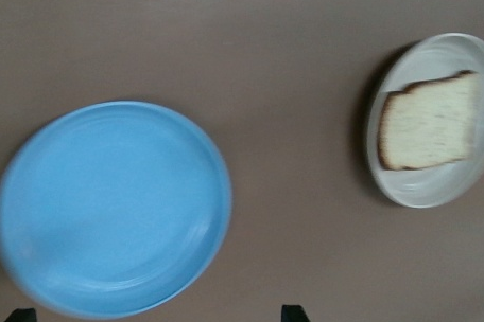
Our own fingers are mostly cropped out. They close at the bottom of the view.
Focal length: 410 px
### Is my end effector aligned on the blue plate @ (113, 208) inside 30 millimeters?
nope

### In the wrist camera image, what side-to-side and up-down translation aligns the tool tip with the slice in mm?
280 millimeters right and 80 millimeters up

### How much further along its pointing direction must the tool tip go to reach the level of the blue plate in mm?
206 millimeters

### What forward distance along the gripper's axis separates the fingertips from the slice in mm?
303 millimeters

